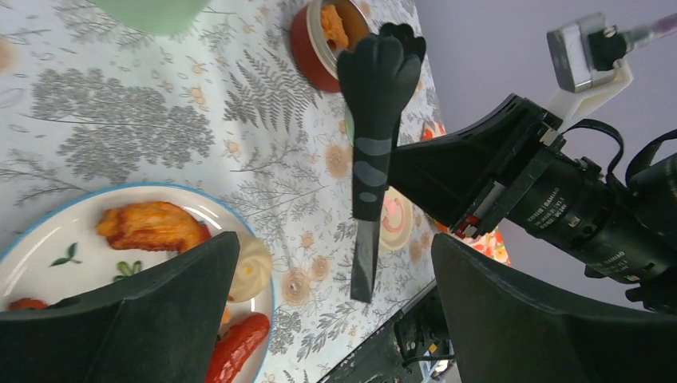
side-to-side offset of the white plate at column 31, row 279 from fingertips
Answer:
For the white plate at column 31, row 279: 7.4 inches to the left.
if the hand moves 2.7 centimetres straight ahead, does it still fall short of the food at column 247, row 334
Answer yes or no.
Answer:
No
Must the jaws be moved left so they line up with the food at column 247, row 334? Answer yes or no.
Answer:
Yes
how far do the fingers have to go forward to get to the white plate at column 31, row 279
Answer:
Roughly 0.5 inches.
